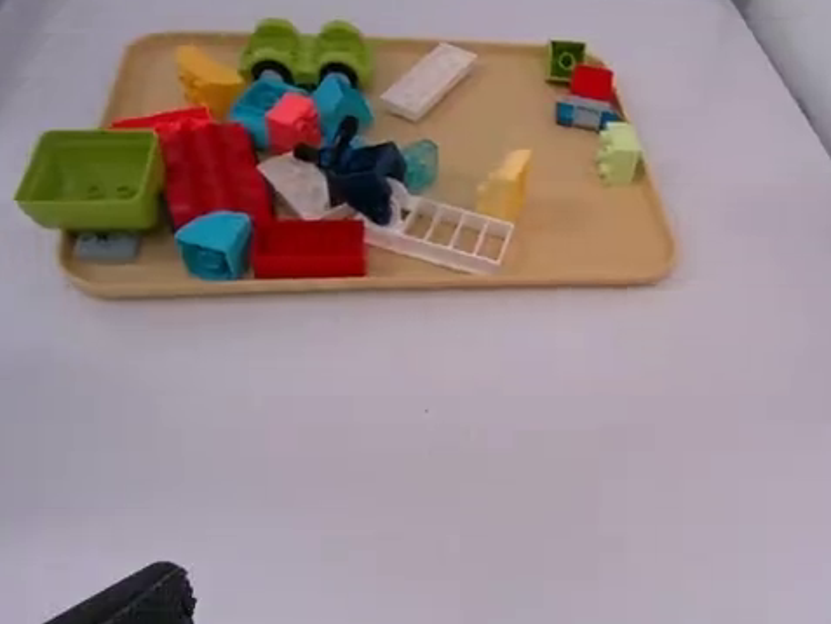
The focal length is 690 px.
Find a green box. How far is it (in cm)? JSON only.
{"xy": [87, 182], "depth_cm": 40.5}
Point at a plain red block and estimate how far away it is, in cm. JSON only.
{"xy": [290, 248], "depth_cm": 39.5}
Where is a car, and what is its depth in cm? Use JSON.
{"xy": [277, 51], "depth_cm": 50.4}
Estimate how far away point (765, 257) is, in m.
0.48
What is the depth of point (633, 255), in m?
0.46
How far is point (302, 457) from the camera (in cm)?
34.7
